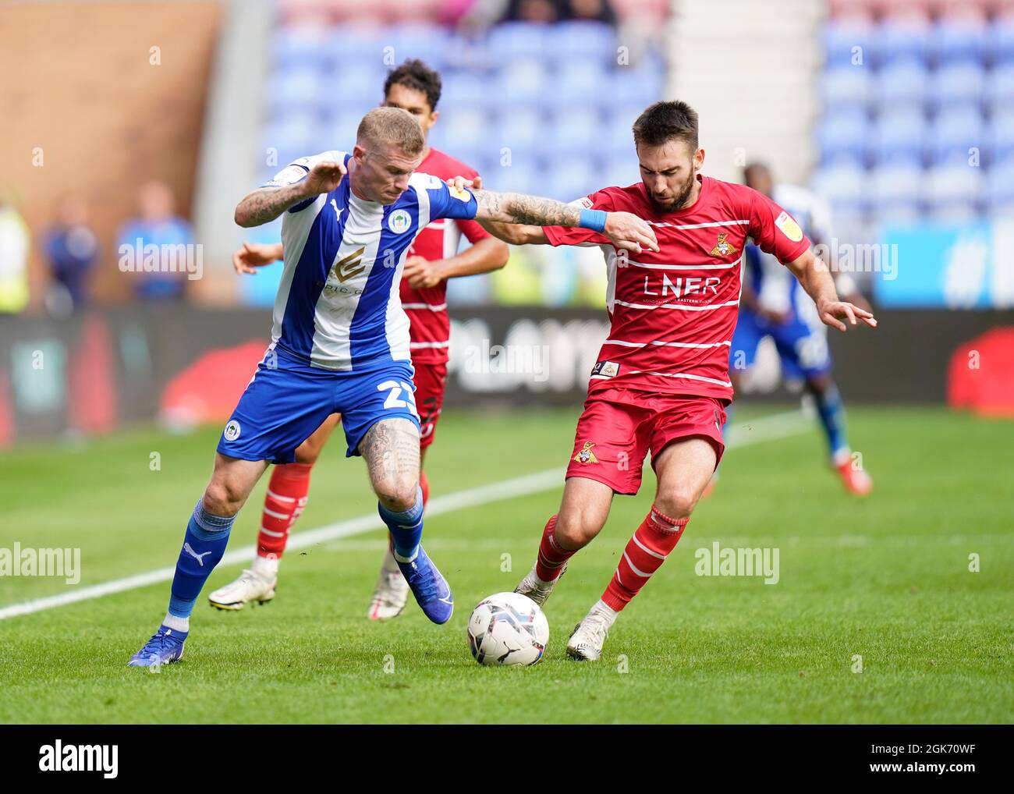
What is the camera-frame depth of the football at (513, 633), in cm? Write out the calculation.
Edge pixels: (466, 629), (549, 629)
Actual span across the view ≈ 31.0 cm
Span in the image = 549 - 466 = 83 px
Focal length ≈ 1530 px
Depth = focal length * actual span / span in the image = 1530 * 31.0 / 83 = 571.4 cm
